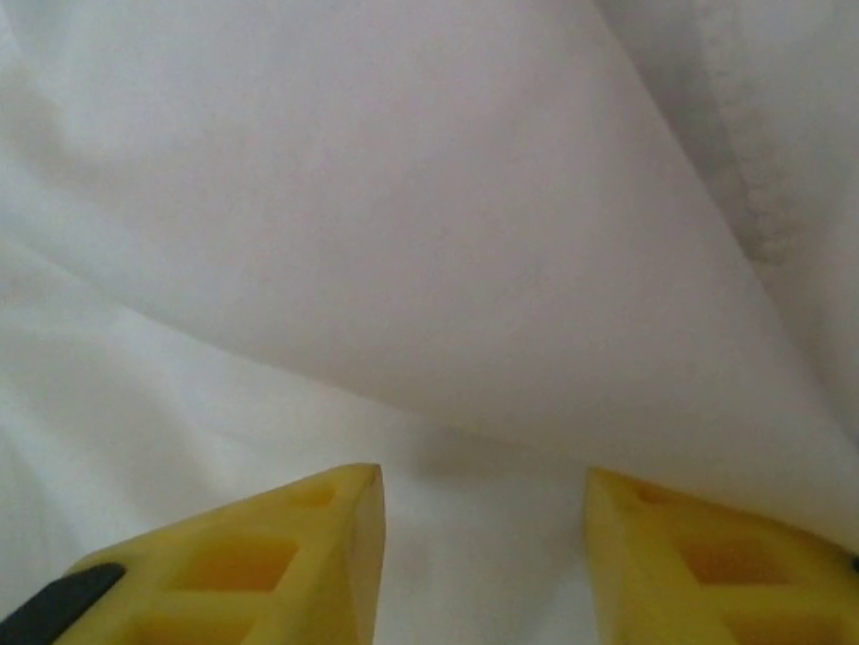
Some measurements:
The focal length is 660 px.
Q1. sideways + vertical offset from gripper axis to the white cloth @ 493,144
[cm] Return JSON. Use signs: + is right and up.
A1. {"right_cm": 0, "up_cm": 5}

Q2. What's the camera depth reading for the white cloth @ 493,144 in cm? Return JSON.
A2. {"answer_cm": 9}

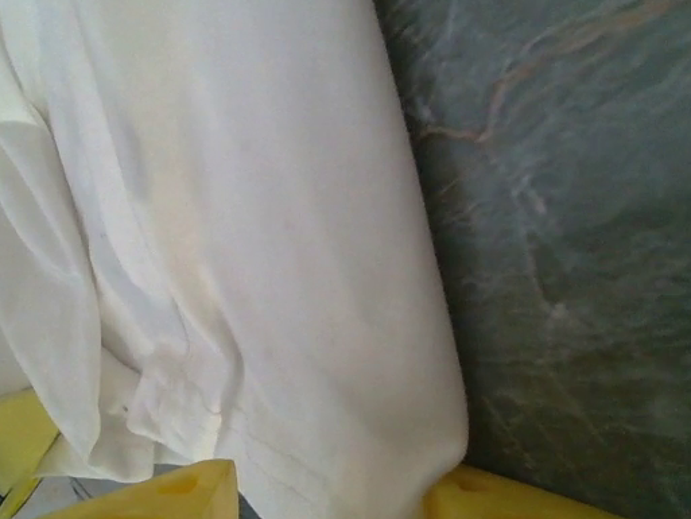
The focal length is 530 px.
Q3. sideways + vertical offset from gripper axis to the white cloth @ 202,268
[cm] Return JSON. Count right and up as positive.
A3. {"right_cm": -3, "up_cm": 2}

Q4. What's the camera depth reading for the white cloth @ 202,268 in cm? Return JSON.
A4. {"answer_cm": 12}

